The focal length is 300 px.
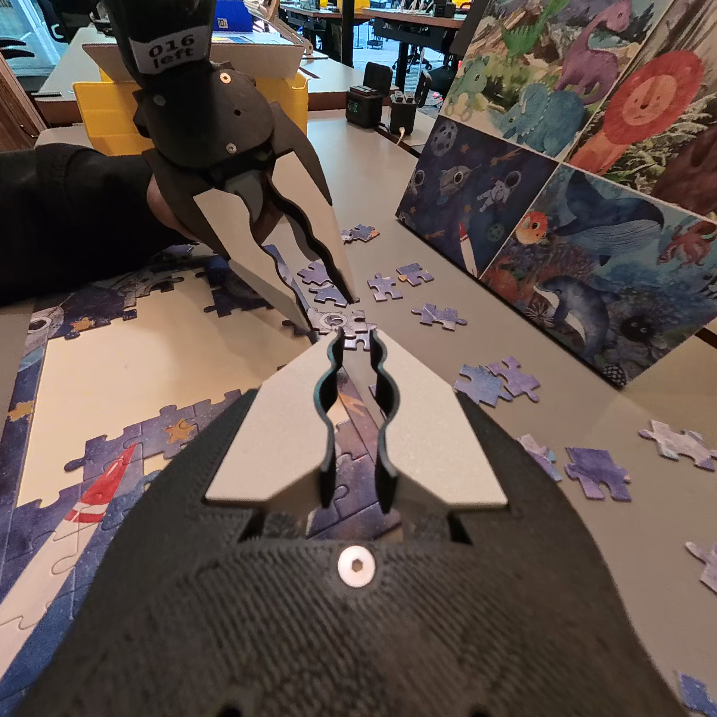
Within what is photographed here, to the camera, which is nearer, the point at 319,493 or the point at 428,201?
the point at 319,493

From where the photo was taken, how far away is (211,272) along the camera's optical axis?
0.987 feet

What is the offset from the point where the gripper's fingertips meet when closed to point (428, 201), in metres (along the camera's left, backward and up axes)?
(-0.080, -0.192, 0.165)

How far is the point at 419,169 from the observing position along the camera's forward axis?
1.145 ft

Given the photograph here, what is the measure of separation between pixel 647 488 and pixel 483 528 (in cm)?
20.5

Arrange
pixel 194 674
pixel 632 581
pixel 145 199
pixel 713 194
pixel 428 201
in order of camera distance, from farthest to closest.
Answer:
1. pixel 428 201
2. pixel 145 199
3. pixel 713 194
4. pixel 632 581
5. pixel 194 674

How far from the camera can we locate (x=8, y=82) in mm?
1174

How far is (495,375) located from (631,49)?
9.48 inches

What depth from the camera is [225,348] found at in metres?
0.241

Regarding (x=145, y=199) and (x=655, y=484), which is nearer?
(x=655, y=484)

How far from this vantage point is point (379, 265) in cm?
32.3

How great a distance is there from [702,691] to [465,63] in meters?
0.466

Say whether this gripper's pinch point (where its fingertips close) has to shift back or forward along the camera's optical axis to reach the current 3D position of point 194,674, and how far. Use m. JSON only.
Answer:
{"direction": "back", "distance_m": 0.113}

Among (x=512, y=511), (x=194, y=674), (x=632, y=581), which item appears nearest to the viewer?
(x=194, y=674)

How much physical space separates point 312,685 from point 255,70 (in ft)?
1.765

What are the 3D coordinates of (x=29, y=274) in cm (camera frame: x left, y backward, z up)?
(27.0, -24.7, 6.9)

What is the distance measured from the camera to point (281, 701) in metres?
0.037

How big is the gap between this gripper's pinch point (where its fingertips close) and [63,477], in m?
0.191

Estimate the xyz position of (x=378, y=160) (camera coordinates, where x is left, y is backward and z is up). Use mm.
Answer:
(-34, -520, 343)

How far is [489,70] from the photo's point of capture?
279 mm

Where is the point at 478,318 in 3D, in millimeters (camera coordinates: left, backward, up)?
(-111, -278, 37)

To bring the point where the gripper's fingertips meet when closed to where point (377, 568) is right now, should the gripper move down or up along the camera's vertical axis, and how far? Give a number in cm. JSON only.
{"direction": "down", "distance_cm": 4.9}

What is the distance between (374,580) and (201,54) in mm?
254

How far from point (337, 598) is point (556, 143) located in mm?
335

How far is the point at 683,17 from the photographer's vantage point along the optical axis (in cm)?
18.8

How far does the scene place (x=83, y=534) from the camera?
15.7 centimetres
